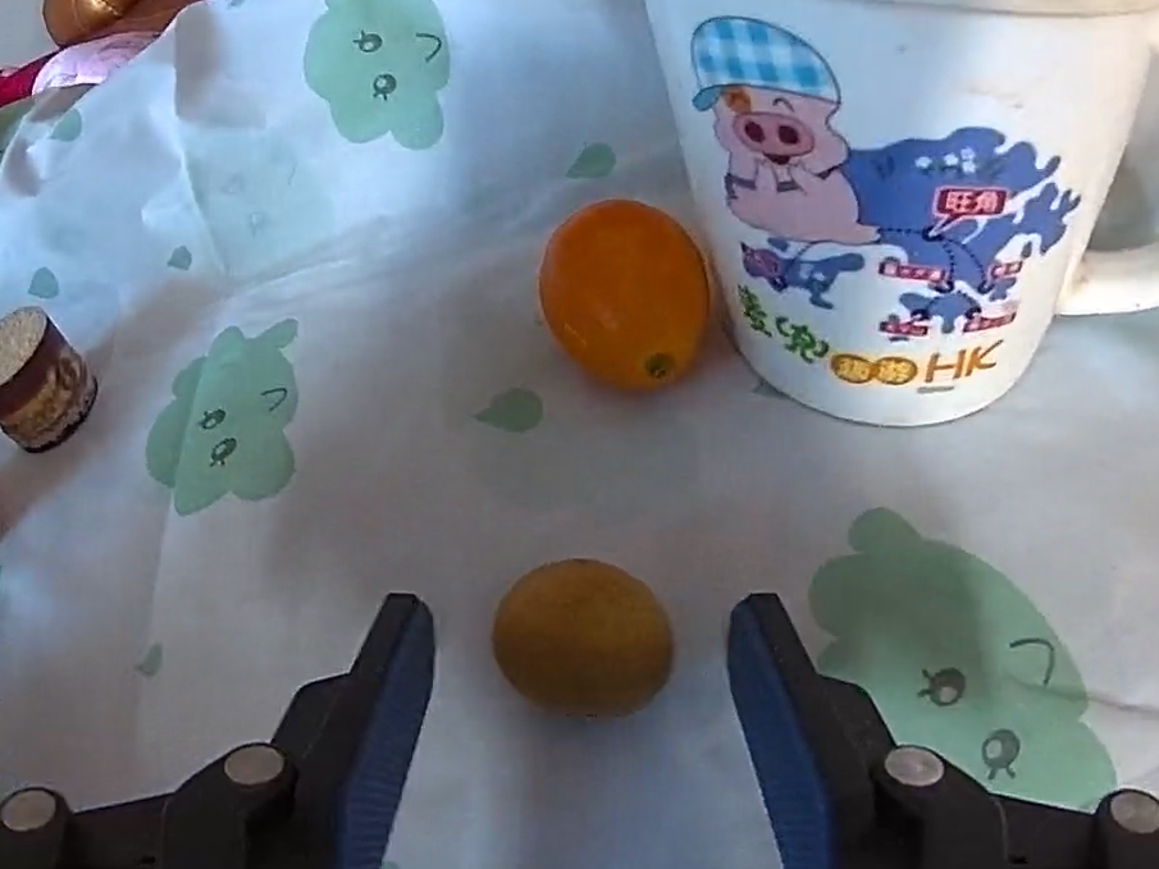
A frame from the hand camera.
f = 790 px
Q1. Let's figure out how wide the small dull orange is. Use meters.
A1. 0.028 meters

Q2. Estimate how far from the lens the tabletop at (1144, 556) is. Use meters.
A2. 0.116 meters

